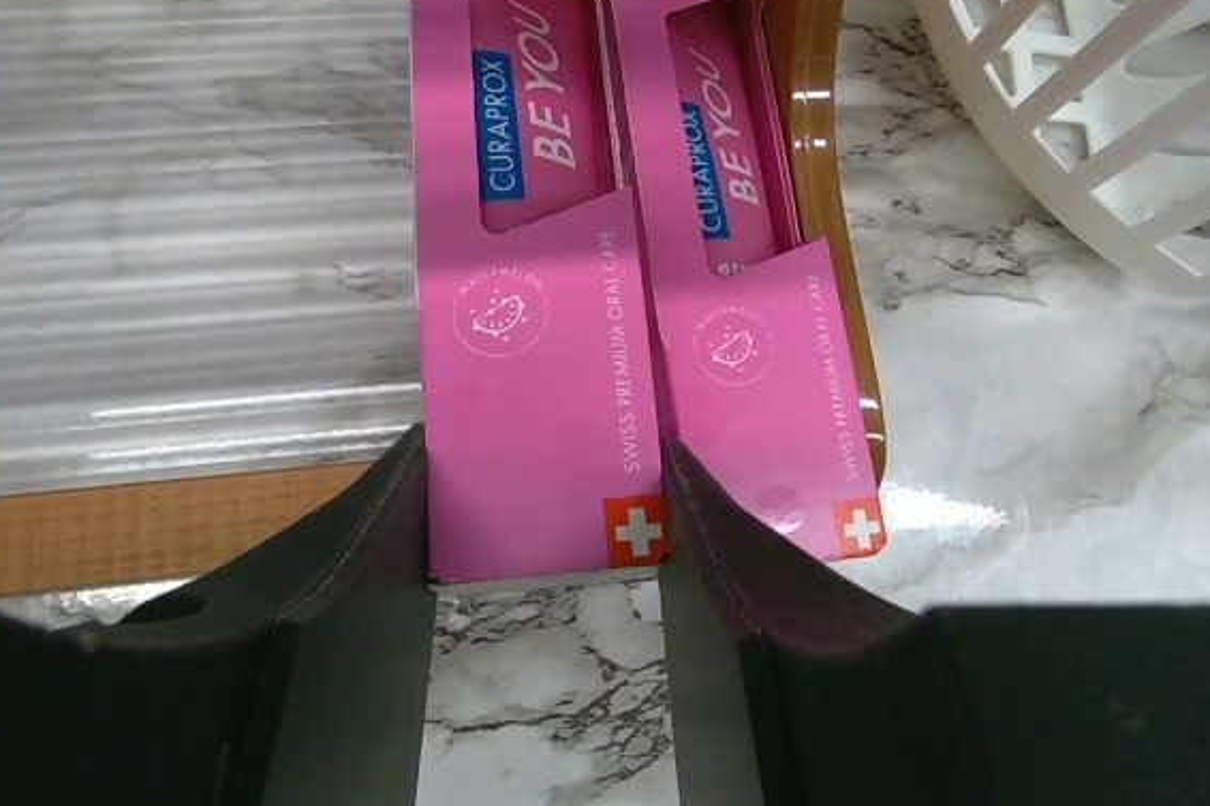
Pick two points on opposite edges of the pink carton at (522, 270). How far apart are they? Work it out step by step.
Physical span ≈ 4.2 cm
Edges: (418, 276), (641, 265)
Span in the image = √((641 − 418)² + (276 − 265)²) = 223 px
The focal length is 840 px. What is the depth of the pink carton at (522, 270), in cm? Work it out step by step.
Depth = focal length × physical span ÷ span in the image = 840 × 4.2 ÷ 223 = 15.8 cm
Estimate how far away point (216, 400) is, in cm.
20.1
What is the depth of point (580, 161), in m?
0.171
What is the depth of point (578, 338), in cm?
15.5
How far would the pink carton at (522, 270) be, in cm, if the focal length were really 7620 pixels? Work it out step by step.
Depth = focal length × physical span ÷ span in the image = 7620 × 4.2 ÷ 223 = 143.5 cm
